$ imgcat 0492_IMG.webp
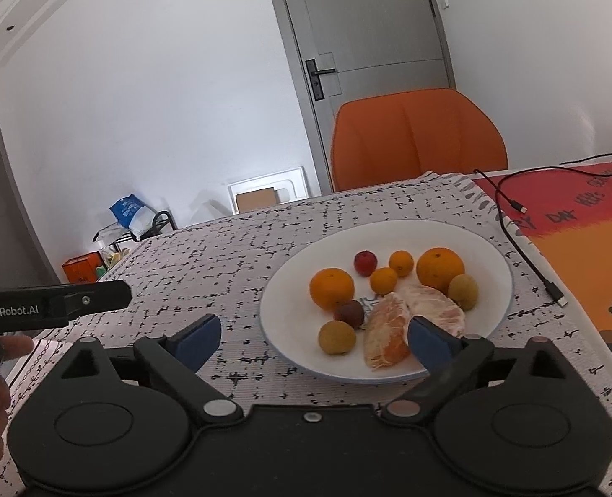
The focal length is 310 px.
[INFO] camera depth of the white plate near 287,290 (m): 0.282
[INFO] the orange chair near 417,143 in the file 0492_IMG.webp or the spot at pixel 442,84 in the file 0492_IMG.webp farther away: spot at pixel 442,84 in the file 0492_IMG.webp
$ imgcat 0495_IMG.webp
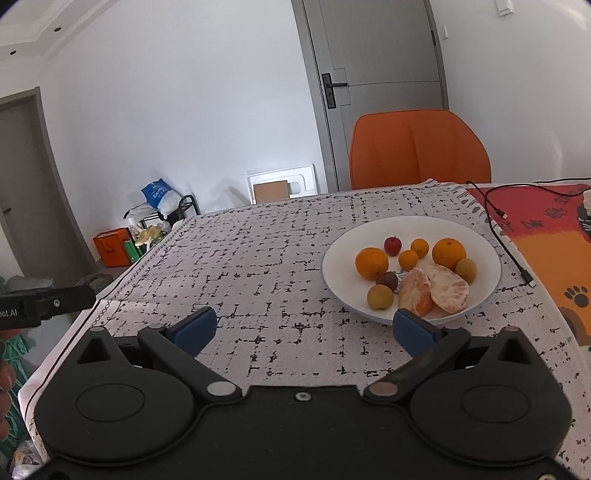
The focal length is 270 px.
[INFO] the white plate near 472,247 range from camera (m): 0.294
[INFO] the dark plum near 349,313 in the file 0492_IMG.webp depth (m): 0.241
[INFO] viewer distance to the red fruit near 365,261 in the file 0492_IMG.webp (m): 0.303
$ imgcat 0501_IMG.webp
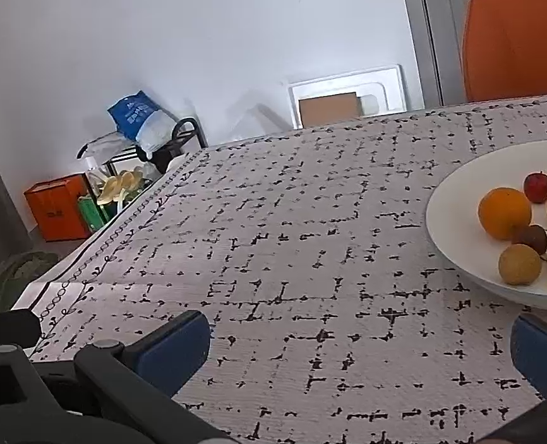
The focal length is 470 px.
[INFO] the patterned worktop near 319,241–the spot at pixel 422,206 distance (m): 0.094
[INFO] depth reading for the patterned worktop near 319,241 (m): 0.399
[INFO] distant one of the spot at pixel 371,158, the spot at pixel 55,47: spot at pixel 55,47
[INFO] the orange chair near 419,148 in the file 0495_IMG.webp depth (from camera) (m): 0.802
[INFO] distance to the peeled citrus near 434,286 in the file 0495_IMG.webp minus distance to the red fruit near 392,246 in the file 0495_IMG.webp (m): -0.097
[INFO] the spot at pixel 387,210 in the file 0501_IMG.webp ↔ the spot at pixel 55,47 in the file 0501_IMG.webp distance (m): 2.300
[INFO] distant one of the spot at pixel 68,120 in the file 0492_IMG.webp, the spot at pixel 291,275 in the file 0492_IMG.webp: spot at pixel 68,120 in the file 0492_IMG.webp
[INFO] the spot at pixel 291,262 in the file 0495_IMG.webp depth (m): 0.396
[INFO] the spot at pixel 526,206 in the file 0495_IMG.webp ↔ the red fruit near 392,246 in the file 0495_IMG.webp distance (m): 0.345
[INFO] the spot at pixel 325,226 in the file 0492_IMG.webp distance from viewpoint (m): 0.444
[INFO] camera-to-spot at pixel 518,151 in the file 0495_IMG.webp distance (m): 0.834
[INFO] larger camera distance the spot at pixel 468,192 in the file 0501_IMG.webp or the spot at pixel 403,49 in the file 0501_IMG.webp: spot at pixel 403,49 in the file 0501_IMG.webp
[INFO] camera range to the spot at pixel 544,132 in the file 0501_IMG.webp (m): 0.442
